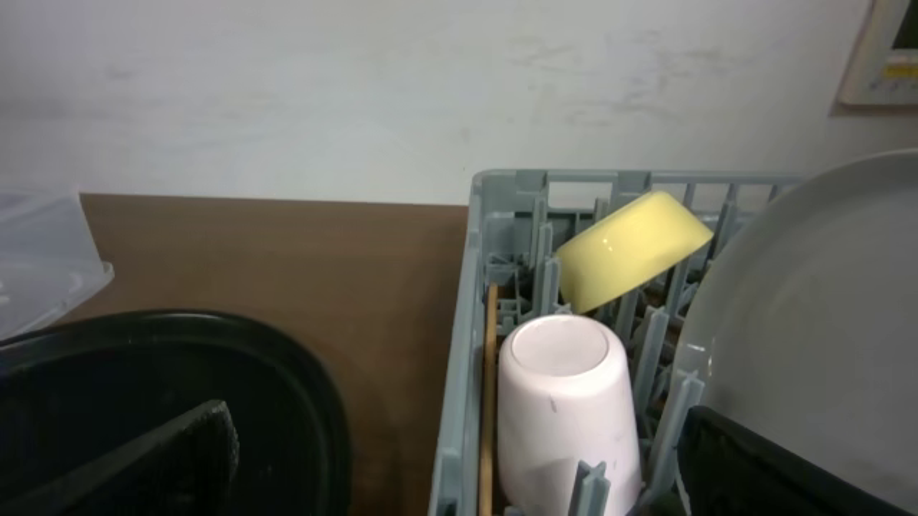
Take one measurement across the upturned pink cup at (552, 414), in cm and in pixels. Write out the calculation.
Physical span: about 6.5 cm
Opposite edges: (497, 414), (634, 414)
Span in the image = 634 - 497 = 137 px
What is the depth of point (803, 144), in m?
0.543
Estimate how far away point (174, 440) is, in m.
0.075
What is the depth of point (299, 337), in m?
0.394
